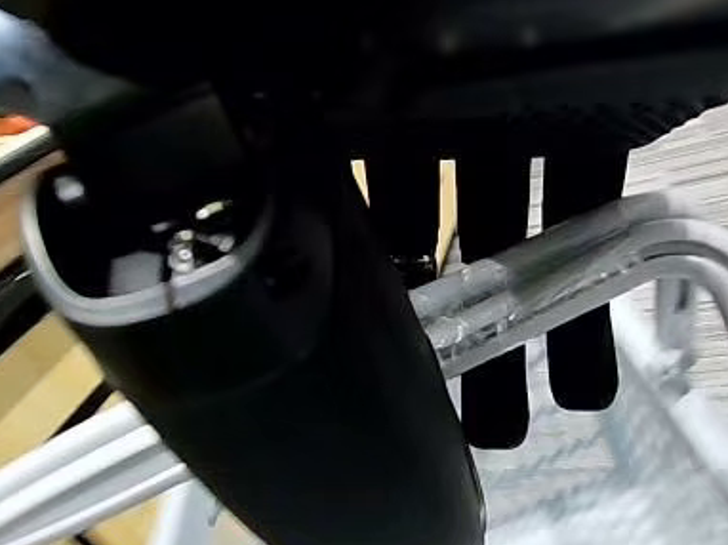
Could you estimate how far the spot at (725, 460) is from the camera?
=> 18.5 centimetres
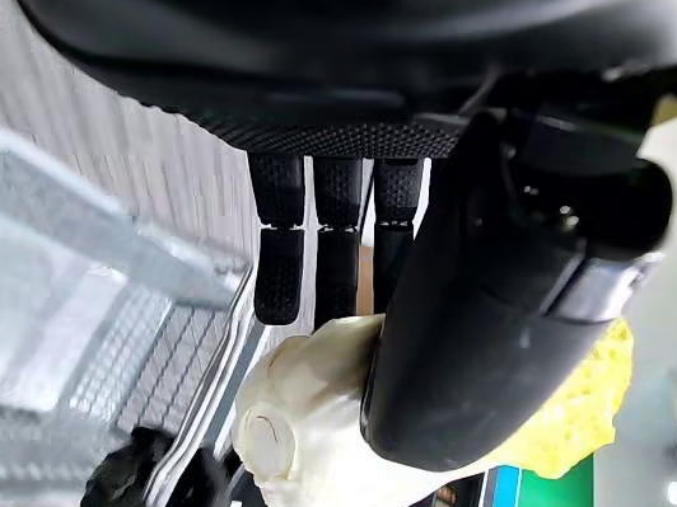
Could you estimate how far the spot at (284, 165) is from the camera?
=> 13.9 centimetres
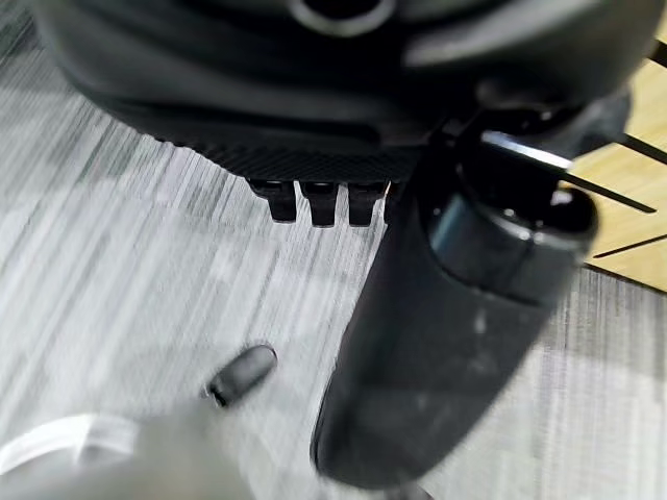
Could you estimate how far the spot at (468, 471) is from the camera?
=> 60.9 centimetres
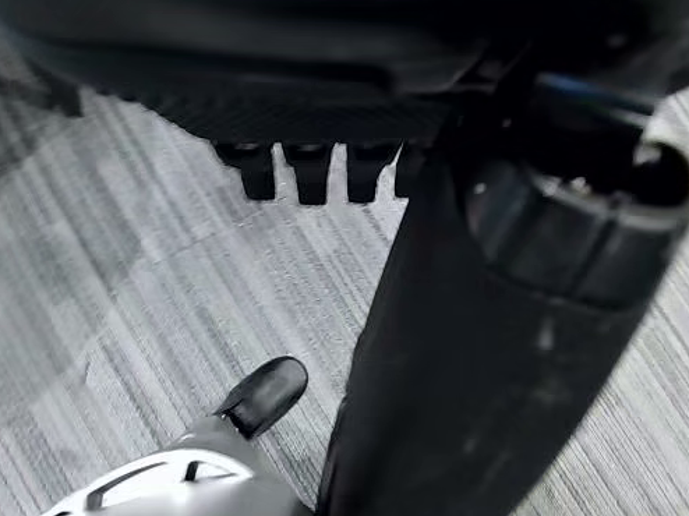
Could you estimate how far the spot at (85, 363) is from the camera?
=> 54.6 centimetres
